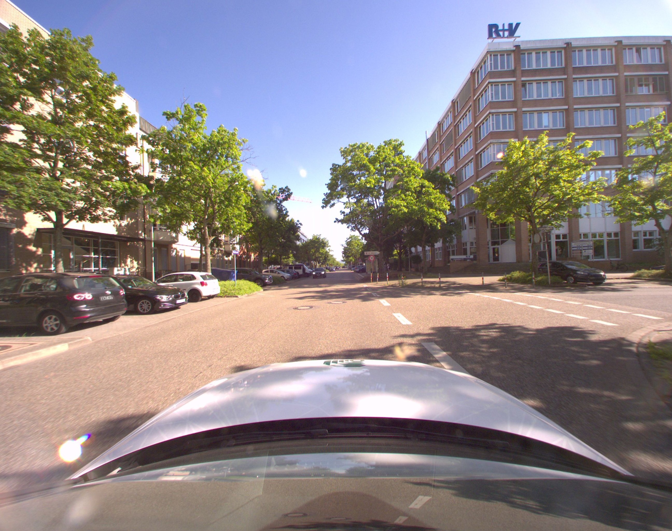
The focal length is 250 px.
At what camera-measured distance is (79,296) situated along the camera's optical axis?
21.9 feet

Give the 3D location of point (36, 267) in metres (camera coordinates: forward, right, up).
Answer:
(15.05, -18.22, -0.19)

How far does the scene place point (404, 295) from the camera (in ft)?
39.6

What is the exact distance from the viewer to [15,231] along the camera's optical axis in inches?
557

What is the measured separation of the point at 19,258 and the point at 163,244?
1069cm

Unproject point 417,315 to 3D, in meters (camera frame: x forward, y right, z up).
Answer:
(7.22, 2.22, -1.47)

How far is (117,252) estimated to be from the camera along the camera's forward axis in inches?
812

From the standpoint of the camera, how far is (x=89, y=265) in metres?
18.4

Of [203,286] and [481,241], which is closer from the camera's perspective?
[203,286]

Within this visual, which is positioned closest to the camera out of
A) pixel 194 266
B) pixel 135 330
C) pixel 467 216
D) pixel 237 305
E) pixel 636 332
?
pixel 636 332

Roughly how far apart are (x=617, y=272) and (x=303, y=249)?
180ft

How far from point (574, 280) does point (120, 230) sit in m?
32.9

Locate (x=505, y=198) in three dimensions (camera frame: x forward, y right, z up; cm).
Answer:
(1407, 924, 362)

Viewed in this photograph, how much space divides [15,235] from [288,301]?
1645 cm

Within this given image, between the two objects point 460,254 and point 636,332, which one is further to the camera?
point 460,254

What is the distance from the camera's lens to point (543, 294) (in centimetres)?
1086

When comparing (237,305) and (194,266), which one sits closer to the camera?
(237,305)

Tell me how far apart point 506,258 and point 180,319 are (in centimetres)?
3566

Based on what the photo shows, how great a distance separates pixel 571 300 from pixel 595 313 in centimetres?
255

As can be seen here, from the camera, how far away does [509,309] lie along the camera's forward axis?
25.4 ft

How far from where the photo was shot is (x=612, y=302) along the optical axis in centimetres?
838

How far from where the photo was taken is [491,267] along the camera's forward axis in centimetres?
2679

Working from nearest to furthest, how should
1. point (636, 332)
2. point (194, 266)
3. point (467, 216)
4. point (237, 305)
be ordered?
point (636, 332) → point (237, 305) → point (194, 266) → point (467, 216)
